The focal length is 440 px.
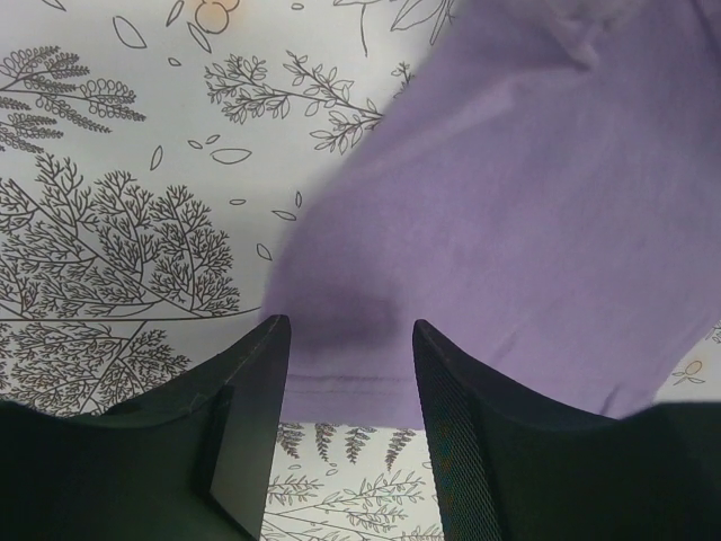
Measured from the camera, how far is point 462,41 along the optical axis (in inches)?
5.06

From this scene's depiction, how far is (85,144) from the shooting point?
12.1 cm

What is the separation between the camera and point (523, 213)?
15.6 cm

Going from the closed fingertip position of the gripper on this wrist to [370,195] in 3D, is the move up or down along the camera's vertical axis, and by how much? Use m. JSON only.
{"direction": "up", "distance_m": 0.043}

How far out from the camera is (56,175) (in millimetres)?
122

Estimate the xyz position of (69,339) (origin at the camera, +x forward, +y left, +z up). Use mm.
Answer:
(143, 92, -21)

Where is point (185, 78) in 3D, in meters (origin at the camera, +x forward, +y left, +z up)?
(0.119, 0.045, 0.053)

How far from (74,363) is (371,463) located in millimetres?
123

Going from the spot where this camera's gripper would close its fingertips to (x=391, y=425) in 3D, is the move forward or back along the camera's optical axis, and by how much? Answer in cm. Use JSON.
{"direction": "forward", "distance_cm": 3.6}

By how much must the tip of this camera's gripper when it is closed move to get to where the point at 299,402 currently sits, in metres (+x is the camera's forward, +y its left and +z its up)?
(0.021, 0.019, -0.031)

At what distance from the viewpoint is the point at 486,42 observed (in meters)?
0.129

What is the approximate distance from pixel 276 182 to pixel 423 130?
0.157 ft

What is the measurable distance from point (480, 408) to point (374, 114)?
93mm

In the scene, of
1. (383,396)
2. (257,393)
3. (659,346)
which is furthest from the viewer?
(659,346)

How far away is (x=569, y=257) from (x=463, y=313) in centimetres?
4.6

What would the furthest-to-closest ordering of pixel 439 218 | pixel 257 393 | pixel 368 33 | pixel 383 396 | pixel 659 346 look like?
pixel 659 346 > pixel 383 396 > pixel 439 218 > pixel 368 33 > pixel 257 393

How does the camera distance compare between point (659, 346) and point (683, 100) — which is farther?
point (659, 346)

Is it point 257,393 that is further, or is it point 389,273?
point 389,273

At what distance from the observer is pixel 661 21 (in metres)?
0.136

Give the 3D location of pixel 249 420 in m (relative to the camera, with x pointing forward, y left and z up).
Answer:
(0.096, 0.022, -0.032)

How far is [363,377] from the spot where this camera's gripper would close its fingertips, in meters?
0.030

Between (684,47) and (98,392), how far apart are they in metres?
0.226

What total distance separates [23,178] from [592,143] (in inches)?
6.97

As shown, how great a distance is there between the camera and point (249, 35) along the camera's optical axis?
0.118m

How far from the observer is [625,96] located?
144 millimetres

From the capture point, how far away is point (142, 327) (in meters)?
0.146
